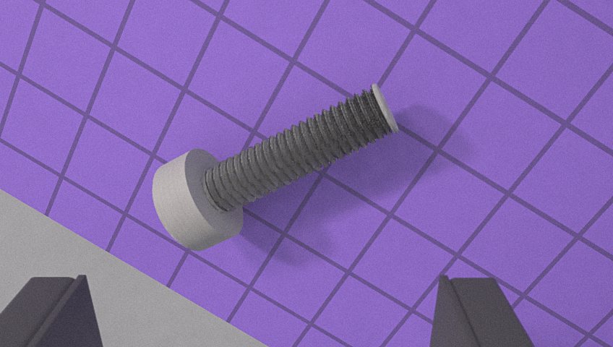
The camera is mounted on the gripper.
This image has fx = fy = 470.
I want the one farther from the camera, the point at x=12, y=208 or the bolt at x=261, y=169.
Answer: The point at x=12, y=208.
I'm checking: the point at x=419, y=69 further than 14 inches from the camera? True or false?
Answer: False.
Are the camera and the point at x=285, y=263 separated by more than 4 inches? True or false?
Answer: True.
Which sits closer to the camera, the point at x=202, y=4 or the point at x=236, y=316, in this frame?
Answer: The point at x=202, y=4.
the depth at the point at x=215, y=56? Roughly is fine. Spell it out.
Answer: Seven inches.
